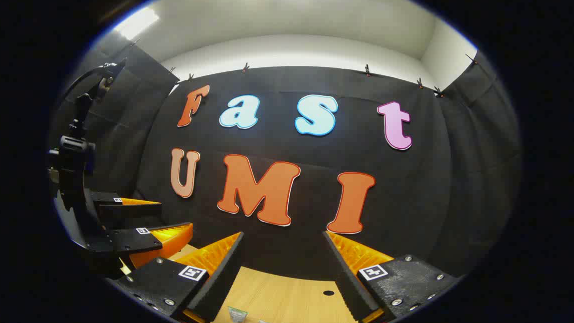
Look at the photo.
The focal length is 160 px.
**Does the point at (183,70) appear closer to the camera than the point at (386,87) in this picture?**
no

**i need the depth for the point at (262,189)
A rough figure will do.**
67cm

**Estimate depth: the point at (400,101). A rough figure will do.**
63cm

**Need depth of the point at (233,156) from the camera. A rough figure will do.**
73cm

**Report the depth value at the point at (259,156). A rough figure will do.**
71cm

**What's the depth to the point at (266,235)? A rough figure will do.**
65cm

